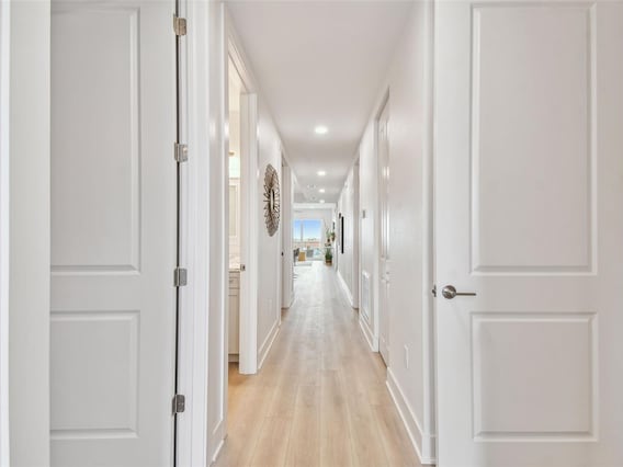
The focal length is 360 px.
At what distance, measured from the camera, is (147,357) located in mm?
1608

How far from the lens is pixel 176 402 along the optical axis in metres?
1.65

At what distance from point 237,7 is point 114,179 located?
1.28 metres

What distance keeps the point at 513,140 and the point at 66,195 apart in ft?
6.51

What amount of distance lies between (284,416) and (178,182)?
1.61 m

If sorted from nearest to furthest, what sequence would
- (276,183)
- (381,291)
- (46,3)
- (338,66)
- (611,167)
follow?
(46,3) → (611,167) → (338,66) → (381,291) → (276,183)

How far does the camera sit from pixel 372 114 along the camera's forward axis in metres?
3.71

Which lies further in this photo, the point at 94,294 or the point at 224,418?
the point at 224,418

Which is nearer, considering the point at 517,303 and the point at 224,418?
the point at 517,303

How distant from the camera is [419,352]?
190 centimetres

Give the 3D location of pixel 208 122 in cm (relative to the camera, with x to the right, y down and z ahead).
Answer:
(-49, -53, 172)

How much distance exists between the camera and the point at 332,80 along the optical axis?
3037 mm

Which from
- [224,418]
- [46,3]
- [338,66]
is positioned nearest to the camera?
[46,3]

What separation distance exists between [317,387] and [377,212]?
1.81 m

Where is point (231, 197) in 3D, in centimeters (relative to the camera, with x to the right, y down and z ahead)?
(-88, -40, 399)

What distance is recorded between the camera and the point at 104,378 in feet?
5.23

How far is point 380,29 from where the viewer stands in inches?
90.0

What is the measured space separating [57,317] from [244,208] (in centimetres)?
166

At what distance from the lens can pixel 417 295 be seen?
194 centimetres

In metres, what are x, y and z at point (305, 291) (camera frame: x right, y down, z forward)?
(-0.13, 1.25, 7.80)

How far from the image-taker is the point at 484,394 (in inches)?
61.0

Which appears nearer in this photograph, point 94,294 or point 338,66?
point 94,294

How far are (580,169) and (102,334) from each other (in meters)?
2.20
